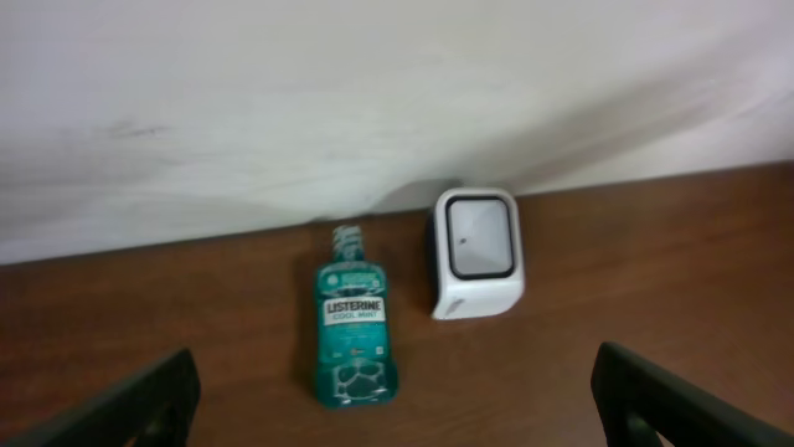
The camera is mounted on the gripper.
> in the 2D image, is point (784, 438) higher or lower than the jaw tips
lower
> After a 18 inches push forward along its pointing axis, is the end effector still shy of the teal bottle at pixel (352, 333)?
no
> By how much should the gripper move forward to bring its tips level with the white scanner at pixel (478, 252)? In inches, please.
11.2
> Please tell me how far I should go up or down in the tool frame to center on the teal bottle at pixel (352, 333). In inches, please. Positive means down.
7.4
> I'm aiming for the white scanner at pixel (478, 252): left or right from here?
right
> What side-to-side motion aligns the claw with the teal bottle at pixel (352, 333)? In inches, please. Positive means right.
-1.7
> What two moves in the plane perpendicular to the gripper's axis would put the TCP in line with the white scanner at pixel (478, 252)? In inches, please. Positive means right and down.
3.2, 5.3
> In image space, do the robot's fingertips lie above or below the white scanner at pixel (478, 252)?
below
